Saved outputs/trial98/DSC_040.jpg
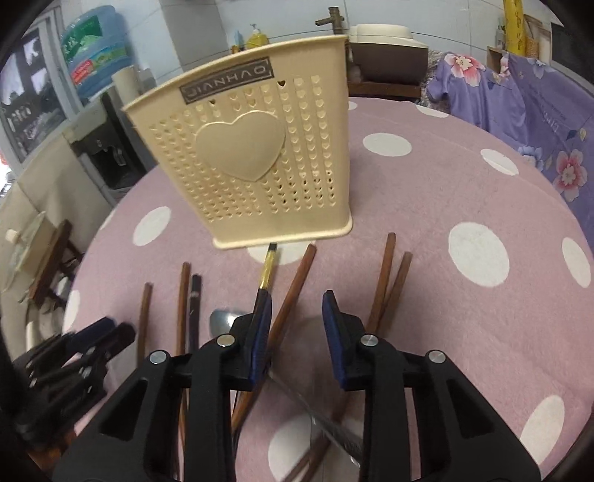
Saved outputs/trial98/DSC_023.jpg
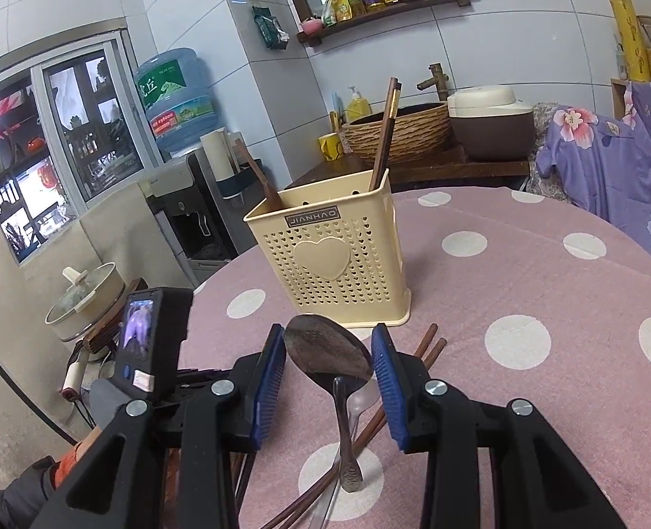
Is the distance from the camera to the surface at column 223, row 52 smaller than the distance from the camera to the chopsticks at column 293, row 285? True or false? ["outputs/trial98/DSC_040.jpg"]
False
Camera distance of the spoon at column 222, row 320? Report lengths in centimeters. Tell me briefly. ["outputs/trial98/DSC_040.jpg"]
It's about 15.3 cm away.
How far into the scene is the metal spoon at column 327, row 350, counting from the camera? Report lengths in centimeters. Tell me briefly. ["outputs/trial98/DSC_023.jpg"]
11.4 cm or so.
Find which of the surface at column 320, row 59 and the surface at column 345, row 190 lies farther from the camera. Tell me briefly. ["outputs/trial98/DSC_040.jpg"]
I think the surface at column 345, row 190.
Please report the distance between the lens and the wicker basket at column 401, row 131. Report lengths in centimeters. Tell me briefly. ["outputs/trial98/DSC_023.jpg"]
Roughly 74.2 cm from the viewpoint.
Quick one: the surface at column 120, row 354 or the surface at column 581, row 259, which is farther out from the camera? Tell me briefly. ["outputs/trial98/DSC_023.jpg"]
The surface at column 581, row 259 is further.
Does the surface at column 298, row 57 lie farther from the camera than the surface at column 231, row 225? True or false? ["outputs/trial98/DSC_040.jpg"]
False
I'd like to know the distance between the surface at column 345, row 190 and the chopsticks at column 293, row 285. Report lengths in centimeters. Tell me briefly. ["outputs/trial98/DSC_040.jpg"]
Straight line: 8.0 cm.
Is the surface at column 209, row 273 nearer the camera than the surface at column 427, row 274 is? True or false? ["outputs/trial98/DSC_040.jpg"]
False
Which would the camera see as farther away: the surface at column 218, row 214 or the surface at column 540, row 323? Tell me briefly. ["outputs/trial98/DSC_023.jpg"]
The farther one is the surface at column 218, row 214.
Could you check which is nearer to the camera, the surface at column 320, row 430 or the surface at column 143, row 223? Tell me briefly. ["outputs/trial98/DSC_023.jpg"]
The surface at column 320, row 430 is closest.
